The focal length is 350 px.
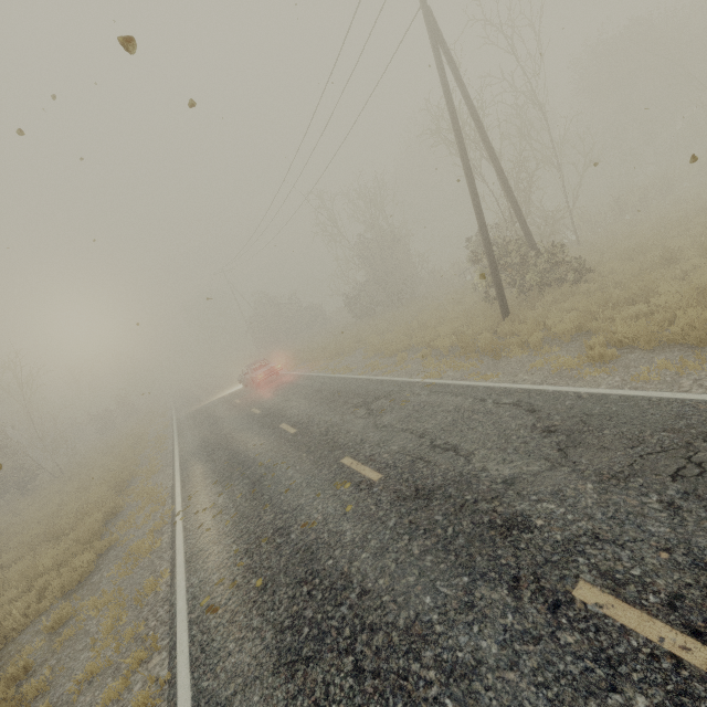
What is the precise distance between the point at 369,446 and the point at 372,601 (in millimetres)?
3717

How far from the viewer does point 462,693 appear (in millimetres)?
2873

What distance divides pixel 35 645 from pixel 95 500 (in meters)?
6.91

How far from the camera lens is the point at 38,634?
704 centimetres

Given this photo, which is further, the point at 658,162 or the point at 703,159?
the point at 658,162

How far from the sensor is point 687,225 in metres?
13.1

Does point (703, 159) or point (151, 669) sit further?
point (703, 159)

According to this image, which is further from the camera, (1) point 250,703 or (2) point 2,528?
(2) point 2,528

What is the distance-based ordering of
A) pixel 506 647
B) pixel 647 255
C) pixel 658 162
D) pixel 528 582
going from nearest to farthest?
pixel 506 647 → pixel 528 582 → pixel 647 255 → pixel 658 162

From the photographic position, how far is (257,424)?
13469 millimetres

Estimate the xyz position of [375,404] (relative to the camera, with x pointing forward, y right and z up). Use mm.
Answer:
(10039, 612, -1459)

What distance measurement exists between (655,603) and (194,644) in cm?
530

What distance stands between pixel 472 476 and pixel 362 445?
9.90 feet

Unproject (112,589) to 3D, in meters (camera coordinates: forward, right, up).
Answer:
(7.40, -5.05, -4.94)

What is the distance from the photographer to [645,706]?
92.8 inches

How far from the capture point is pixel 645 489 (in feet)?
12.6

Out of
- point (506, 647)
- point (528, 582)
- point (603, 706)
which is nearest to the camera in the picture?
point (603, 706)

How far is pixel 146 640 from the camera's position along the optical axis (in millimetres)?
5387

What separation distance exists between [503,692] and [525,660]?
301 millimetres

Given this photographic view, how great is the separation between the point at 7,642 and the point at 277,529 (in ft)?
22.1

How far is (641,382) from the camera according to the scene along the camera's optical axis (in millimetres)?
6039
